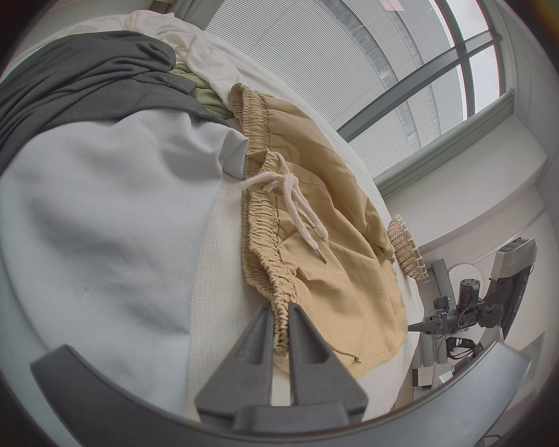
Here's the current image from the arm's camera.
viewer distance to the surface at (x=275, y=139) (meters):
0.16
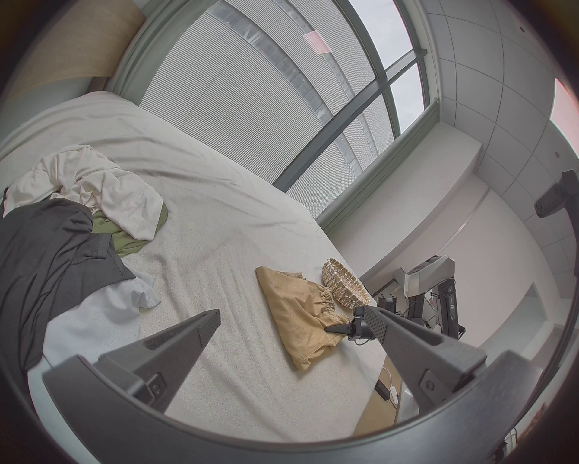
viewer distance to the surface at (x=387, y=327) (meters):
0.07
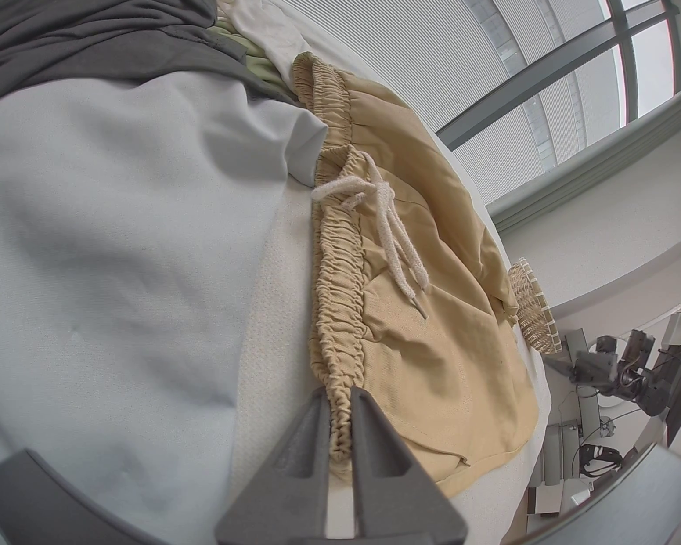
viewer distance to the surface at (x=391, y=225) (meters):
0.14
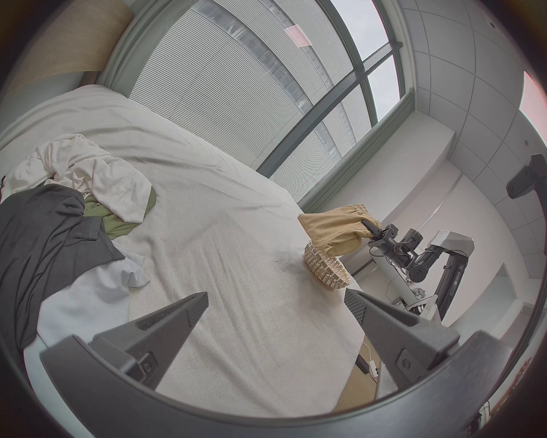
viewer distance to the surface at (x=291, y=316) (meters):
0.35
